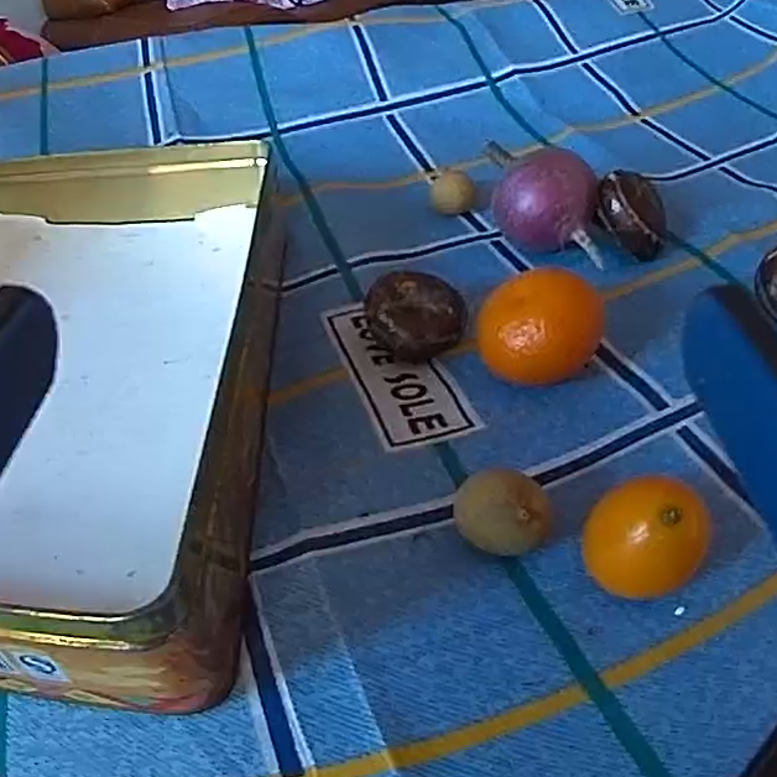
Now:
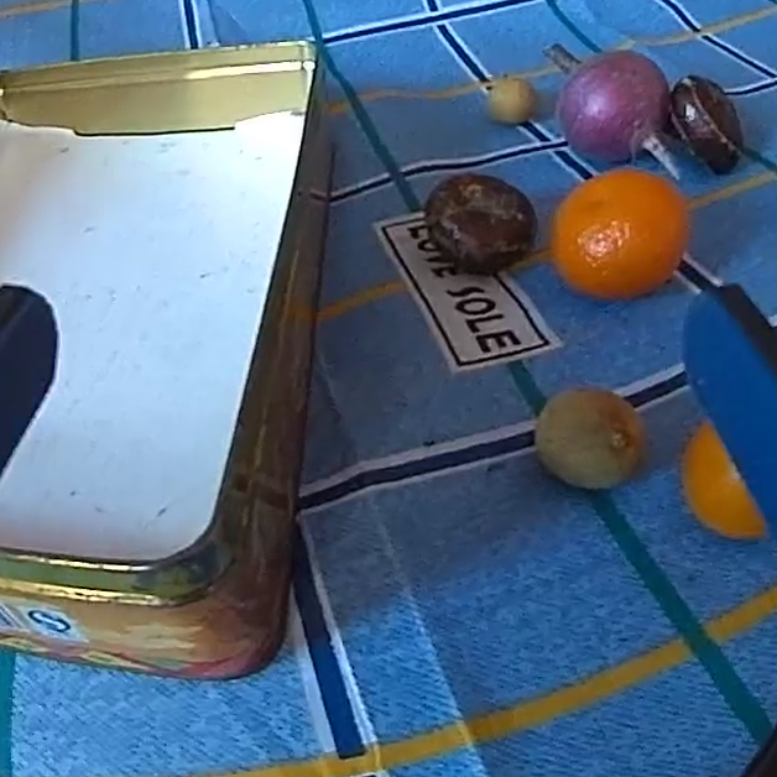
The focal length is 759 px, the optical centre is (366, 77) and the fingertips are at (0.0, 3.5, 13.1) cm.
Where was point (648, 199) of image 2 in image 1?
[564, 297]
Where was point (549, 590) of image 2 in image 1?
[465, 642]
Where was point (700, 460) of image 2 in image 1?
[598, 531]
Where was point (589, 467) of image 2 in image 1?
[499, 537]
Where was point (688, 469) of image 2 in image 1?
[588, 539]
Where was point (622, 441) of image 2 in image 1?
[527, 515]
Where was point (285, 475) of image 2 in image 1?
[236, 542]
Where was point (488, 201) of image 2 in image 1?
[421, 296]
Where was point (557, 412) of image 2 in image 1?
[472, 490]
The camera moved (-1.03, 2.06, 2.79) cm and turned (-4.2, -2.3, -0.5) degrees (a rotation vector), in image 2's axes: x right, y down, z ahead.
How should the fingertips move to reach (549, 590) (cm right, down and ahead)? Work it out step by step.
Same point in image 1: (465, 642)
Lens distortion: too large to triangulate
Depth by eye: about 14.0 cm
Right of the camera: about 4.2 cm
Down from the camera: about 11.7 cm
From the fingertips = (right, down, depth) - fingertips = (4.2, 11.7, 14.0) - (0.0, 3.5, 13.1) = (4.2, 8.2, 0.9) cm
Between the fingers? no
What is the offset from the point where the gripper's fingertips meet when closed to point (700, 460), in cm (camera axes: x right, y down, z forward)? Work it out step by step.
Same point in image 1: (598, 531)
Lens distortion: too large to triangulate
Depth by eye: about 14.5 cm
Right of the camera: about 7.6 cm
Down from the camera: about 8.8 cm
From the fingertips = (right, down, depth) - fingertips = (7.6, 8.8, 14.5) - (0.0, 3.5, 13.1) = (7.6, 5.3, 1.4) cm
Between the fingers? no
